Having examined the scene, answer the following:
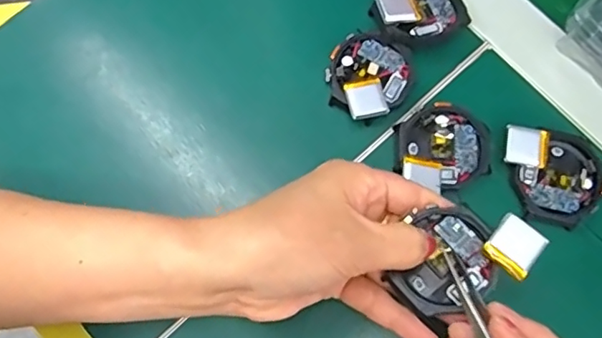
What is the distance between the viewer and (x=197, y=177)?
0.316 metres

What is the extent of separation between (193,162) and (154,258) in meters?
0.094

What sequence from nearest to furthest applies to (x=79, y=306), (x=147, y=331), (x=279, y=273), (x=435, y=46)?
(x=279, y=273), (x=79, y=306), (x=147, y=331), (x=435, y=46)

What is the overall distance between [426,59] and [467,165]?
68 millimetres

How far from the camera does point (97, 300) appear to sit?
25.1 centimetres

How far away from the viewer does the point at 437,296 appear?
25.8 cm

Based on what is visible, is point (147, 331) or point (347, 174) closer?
point (347, 174)

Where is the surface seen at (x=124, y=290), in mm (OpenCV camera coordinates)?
(-78, 53, 244)

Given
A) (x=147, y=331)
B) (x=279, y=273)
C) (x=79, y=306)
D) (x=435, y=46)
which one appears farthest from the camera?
(x=435, y=46)

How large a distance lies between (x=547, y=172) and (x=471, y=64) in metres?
0.078

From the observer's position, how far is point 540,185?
0.308 metres

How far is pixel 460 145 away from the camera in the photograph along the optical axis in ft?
1.023

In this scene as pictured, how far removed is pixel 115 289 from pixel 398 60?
0.649ft

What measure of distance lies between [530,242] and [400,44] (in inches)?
5.40

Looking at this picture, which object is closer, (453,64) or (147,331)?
(147,331)

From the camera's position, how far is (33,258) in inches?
9.77

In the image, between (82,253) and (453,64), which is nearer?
(82,253)

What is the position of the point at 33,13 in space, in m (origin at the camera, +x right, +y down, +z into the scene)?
(-0.166, -0.096, 0.341)

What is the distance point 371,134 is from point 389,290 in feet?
0.329

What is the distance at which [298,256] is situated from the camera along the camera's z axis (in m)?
0.228

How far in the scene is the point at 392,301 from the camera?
0.257 m

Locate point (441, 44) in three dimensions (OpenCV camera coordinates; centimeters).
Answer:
(8.5, -7.5, 33.0)

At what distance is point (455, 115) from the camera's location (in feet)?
1.034
